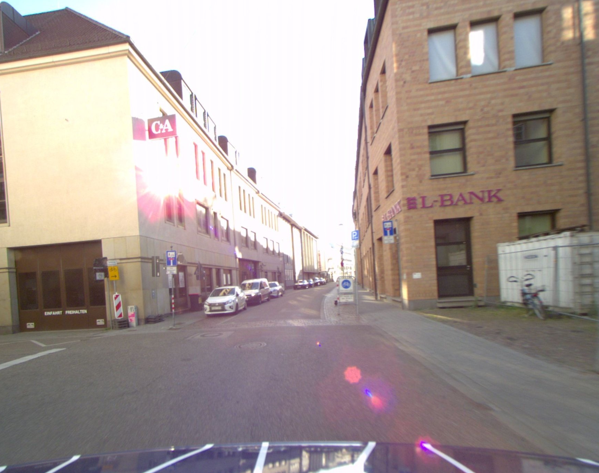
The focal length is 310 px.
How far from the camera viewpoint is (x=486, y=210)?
1321 centimetres

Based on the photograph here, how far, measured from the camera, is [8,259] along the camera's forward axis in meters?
13.5

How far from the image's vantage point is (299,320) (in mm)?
13147

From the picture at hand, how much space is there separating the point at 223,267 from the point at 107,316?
1189cm

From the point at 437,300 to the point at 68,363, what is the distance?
12.6m

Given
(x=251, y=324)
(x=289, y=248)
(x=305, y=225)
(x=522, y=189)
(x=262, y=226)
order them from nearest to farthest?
(x=251, y=324) < (x=522, y=189) < (x=262, y=226) < (x=289, y=248) < (x=305, y=225)

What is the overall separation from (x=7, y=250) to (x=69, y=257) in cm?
294

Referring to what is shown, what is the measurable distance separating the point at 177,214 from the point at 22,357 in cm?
1071

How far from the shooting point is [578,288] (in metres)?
9.45

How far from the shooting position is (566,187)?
1319cm

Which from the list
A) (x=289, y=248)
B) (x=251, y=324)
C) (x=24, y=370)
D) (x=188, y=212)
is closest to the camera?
(x=24, y=370)

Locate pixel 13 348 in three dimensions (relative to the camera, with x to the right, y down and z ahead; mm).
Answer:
(-10168, 3873, 9668)

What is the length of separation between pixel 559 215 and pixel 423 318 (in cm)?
655

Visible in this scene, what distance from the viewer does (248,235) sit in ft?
107

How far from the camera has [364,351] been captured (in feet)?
23.9

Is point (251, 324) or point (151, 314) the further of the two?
point (151, 314)

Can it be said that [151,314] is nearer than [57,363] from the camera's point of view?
No

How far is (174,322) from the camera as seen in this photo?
14.1 m

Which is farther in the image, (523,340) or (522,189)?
(522,189)

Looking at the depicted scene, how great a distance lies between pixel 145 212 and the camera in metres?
14.2

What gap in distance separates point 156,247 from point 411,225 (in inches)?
451

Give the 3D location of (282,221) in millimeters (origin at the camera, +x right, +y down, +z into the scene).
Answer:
(-2908, -2093, 48988)

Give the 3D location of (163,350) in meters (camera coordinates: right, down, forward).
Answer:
(-3.64, 3.00, 7.72)
